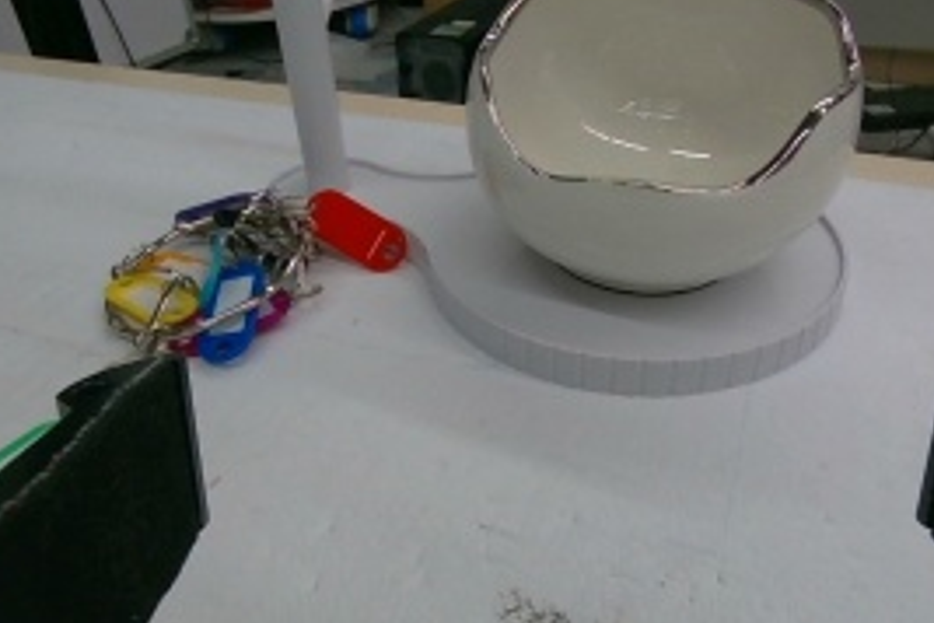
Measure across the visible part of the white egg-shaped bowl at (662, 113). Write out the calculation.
True size ≈ 13.5 cm
Edge pixels: (510, 8), (816, 217)
Size in pixels = sqrt((816 - 510)^2 + (217 - 8)^2) = 371 px
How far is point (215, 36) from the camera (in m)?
2.472
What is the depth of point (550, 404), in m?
0.256
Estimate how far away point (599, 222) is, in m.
0.239
